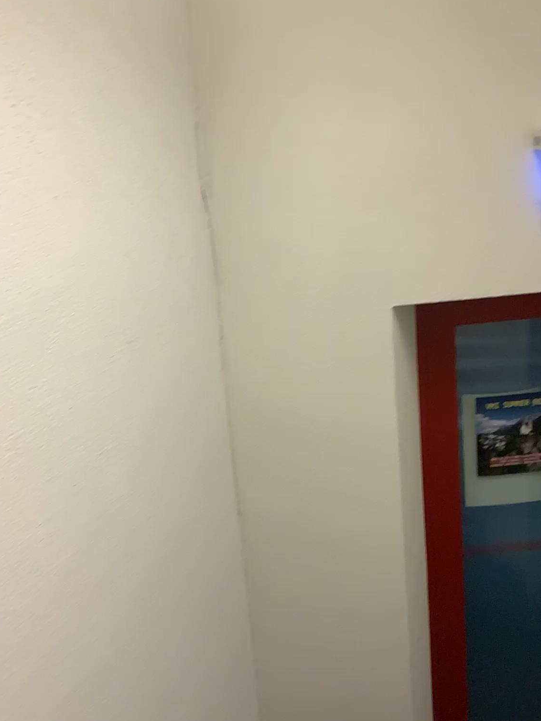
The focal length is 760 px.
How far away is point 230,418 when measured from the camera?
2.29m

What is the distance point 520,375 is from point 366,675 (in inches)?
44.6

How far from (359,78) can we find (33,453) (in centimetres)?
135

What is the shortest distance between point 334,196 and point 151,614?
1.23 meters

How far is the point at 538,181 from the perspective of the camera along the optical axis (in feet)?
7.07

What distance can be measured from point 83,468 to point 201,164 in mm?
952

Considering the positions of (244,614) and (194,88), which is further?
(244,614)

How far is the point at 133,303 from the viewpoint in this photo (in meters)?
1.81

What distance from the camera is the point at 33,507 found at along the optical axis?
144cm

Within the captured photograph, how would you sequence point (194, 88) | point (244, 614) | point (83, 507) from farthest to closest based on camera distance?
point (244, 614), point (194, 88), point (83, 507)

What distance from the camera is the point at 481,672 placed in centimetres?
309

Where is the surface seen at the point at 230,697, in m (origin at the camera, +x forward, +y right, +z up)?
(2.34, -0.12, -1.03)

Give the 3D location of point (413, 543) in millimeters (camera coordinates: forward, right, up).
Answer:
(2732, 508, -652)

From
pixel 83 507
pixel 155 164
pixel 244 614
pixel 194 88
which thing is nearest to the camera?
pixel 83 507

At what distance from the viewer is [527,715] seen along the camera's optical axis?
3.08 metres

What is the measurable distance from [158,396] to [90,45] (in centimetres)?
84

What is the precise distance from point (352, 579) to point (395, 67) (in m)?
1.54

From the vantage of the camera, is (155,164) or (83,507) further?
(155,164)

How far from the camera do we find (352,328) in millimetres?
2246

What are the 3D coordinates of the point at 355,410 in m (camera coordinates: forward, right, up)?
(2.29, 0.26, -0.15)

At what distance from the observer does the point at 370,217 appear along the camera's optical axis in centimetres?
218

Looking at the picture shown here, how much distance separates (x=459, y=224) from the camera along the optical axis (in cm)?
220
